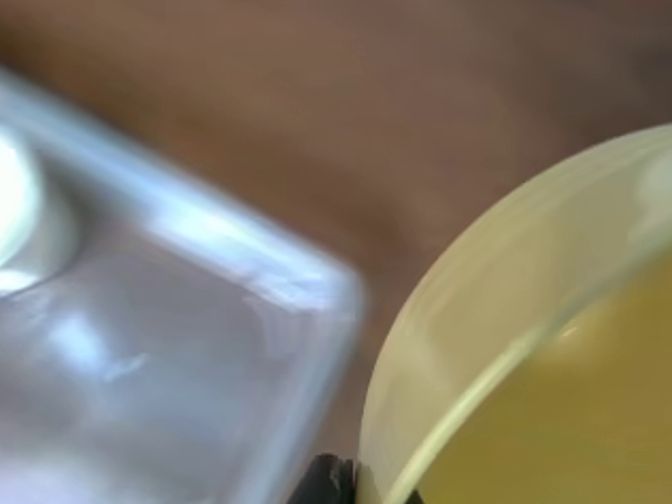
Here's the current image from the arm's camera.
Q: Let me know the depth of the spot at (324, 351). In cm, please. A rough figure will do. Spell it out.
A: forty-one centimetres
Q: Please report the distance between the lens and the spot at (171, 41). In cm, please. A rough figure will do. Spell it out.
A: forty-three centimetres
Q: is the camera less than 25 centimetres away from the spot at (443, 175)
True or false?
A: false
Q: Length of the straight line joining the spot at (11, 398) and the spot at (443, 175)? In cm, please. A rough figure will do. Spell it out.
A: twenty-eight centimetres
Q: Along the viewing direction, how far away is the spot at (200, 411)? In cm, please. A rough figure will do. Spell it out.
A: forty centimetres
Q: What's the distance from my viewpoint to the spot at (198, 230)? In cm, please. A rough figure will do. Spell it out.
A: forty-one centimetres
